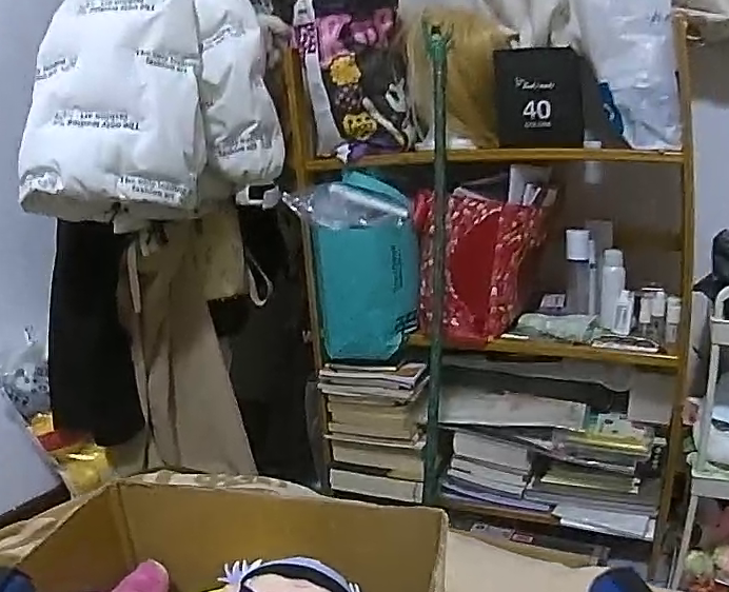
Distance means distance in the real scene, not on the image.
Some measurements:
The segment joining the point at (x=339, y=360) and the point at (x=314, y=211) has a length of 28.8 cm.
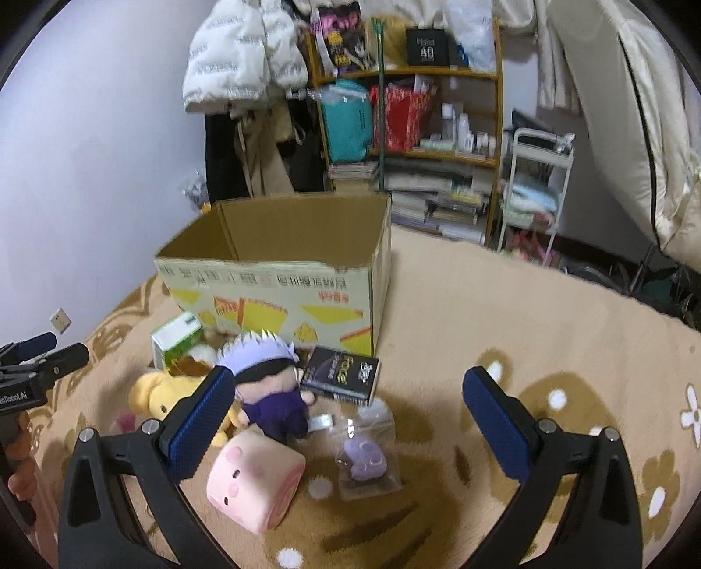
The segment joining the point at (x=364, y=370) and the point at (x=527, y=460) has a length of 19.0 cm.
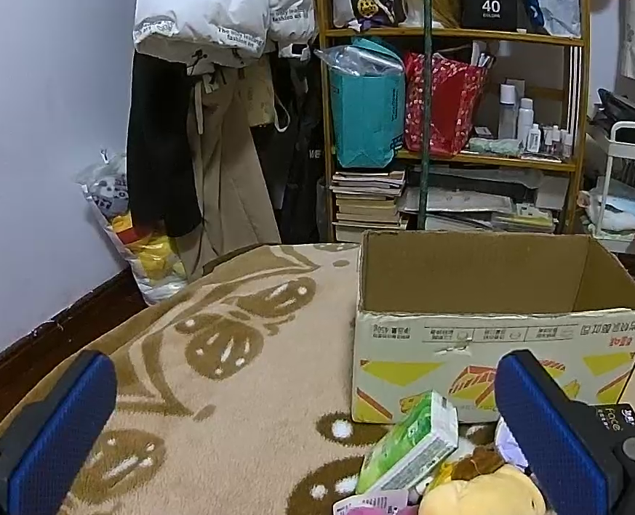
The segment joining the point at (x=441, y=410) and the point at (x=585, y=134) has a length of 96.9 cm.
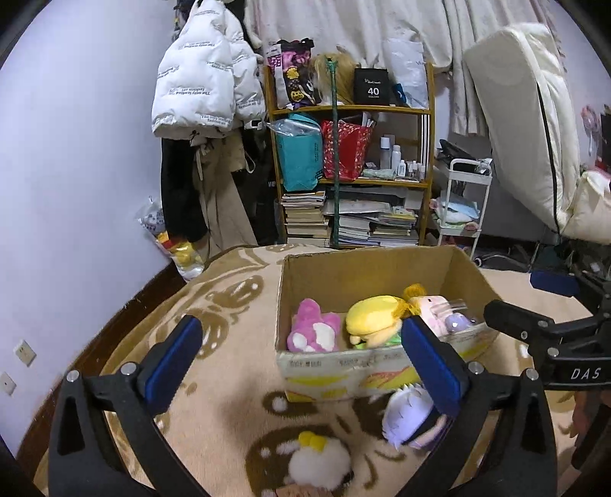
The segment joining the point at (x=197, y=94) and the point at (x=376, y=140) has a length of 79.9 cm.
